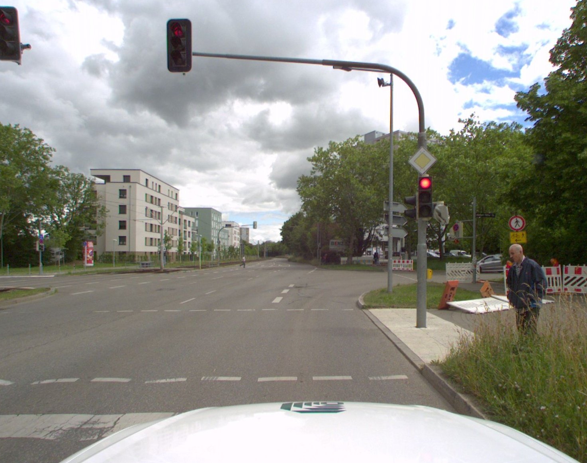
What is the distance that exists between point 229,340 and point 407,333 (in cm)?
332

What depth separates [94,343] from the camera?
23.0 ft

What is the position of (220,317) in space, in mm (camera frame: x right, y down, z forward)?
(-1834, 2155, 9688)

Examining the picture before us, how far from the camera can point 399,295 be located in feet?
41.4

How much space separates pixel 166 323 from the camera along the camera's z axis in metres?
8.95

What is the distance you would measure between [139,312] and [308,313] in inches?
188

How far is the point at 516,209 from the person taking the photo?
16.9 m

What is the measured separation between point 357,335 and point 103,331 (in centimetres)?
524

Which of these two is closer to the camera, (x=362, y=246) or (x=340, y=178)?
(x=340, y=178)

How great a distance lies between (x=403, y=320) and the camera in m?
8.59

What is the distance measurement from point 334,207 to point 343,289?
29.0 meters

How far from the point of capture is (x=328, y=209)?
4667cm

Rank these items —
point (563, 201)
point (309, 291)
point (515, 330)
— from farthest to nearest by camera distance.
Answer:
point (563, 201) > point (309, 291) > point (515, 330)

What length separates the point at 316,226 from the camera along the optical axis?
58.5 meters

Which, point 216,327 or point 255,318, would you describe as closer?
point 216,327

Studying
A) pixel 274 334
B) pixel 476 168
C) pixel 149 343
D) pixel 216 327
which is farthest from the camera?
pixel 476 168

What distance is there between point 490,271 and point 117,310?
32290 millimetres

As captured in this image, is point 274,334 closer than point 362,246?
Yes

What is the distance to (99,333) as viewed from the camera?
791 centimetres

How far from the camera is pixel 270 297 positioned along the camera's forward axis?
13757 mm

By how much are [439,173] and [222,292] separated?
27.0 m

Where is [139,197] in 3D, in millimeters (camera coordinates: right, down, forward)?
(-28960, -6202, 74977)

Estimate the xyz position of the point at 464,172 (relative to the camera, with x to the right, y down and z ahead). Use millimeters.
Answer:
(16188, -5464, 36211)
